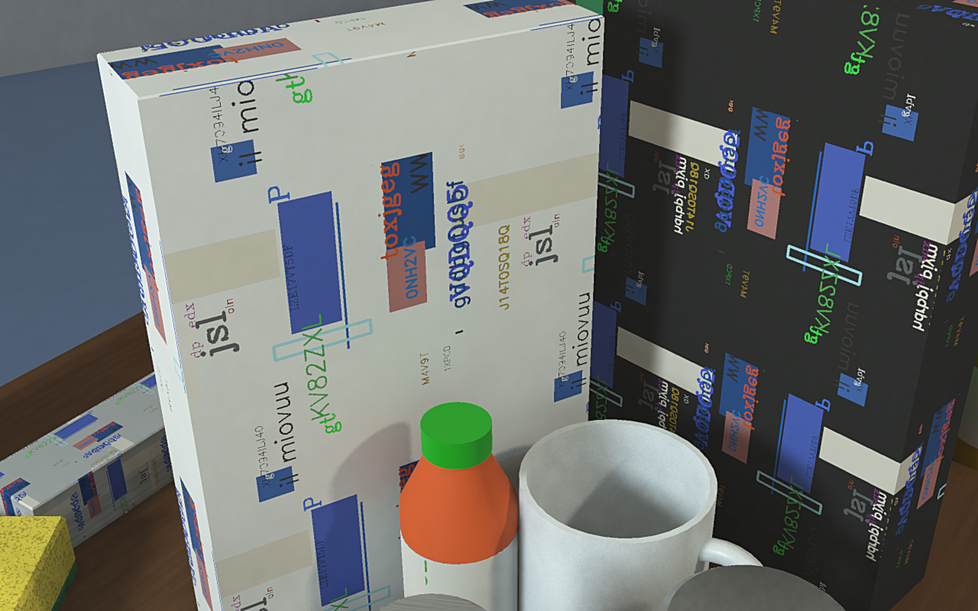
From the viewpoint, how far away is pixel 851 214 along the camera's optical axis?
1.573 feet

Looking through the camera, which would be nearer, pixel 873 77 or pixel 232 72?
pixel 232 72

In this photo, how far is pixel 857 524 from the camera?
0.536 m

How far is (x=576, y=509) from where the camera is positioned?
55.4cm

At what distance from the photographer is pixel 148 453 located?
2.108ft

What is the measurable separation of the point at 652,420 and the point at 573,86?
211 mm

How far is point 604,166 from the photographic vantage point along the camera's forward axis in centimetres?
57.5

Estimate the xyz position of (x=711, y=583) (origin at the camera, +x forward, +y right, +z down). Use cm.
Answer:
(43.4, 8.4, 10.5)

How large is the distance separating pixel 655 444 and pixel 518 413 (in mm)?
66

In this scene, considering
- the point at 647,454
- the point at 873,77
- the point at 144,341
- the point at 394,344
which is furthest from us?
the point at 144,341

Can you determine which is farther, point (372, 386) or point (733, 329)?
point (733, 329)

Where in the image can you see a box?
[354,269]

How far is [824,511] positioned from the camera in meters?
0.548

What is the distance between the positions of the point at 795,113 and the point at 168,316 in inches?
10.52

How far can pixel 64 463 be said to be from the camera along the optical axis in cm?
61.8

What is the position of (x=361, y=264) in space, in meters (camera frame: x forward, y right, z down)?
(0.465, -0.051, -0.016)

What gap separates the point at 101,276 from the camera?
2.567 m

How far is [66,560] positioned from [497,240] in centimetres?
28.4
